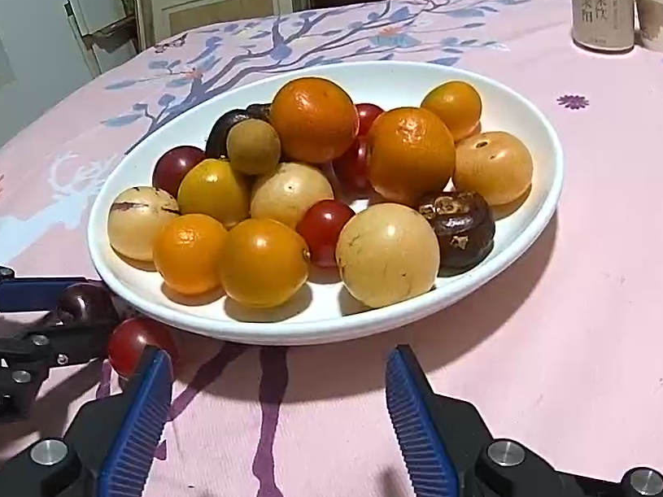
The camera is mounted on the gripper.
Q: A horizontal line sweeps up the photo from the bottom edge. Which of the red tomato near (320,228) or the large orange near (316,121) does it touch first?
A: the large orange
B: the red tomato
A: B
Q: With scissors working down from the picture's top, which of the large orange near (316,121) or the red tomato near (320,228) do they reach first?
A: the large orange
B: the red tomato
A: A
